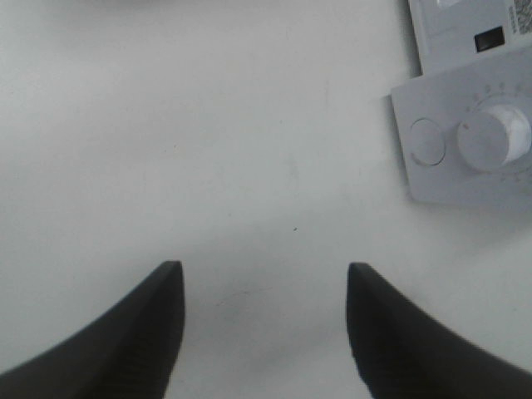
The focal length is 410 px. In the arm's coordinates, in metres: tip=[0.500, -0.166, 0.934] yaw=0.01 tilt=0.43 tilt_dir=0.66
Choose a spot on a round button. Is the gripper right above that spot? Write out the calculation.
Round button: at (427, 145)
Spot straight below the gripper: (171, 200)
Gap right in the image ≈ 0.186 m
Gap up in the image ≈ 0.039 m
Image right, in the arm's axes = (cos(yaw), sin(yaw)) = (cos(0.01), sin(0.01)) = (1.000, 0.010)
Image up, in the arm's axes = (-sin(yaw), cos(yaw)) = (-0.010, 1.000)
Move = gap right · image right + gap up · image up = 0.186 · (1.000, 0.010) + 0.039 · (-0.010, 1.000) = (0.186, 0.041) m
Goal = tip + move = (0.500, -0.166) + (0.186, 0.041) = (0.686, -0.125) m
Distance to move = √(0.186² + 0.041²) = 0.190 m
Lined up (within 0.02 m)? 0.190 ≥ 0.02, so no
